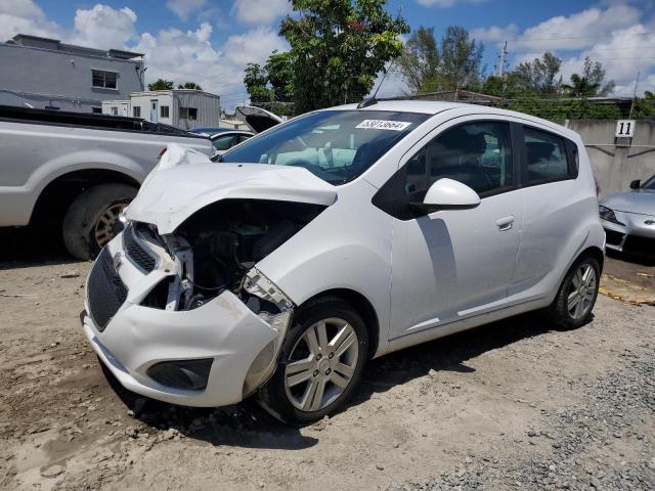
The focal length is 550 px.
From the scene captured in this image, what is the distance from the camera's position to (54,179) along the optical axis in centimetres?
512

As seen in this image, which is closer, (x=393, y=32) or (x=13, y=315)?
(x=13, y=315)

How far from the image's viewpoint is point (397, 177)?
322 cm

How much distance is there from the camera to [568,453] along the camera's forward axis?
2947mm

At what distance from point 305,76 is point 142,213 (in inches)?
589

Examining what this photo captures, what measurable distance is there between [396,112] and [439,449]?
2127 millimetres

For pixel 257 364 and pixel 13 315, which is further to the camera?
pixel 13 315

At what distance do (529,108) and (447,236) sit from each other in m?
14.0

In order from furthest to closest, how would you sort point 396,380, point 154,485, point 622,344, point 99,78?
point 99,78 > point 622,344 > point 396,380 > point 154,485

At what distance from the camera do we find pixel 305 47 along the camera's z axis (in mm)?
16562

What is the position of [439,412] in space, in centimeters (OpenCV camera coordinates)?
(66, 99, 326)

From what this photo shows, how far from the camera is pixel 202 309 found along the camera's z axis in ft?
8.23

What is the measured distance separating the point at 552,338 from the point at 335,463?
8.87ft

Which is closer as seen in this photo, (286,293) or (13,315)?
(286,293)

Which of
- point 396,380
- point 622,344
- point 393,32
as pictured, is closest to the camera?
point 396,380

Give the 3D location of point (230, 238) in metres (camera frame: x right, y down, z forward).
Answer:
(-0.49, -0.03, 2.81)

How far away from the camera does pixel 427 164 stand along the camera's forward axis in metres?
3.41

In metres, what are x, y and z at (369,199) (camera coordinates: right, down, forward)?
(0.24, -0.26, 3.08)

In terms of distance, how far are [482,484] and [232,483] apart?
1.18 meters

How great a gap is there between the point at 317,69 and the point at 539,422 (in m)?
15.2

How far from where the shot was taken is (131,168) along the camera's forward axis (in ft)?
18.0

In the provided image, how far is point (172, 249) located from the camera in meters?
2.72

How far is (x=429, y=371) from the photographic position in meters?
3.75
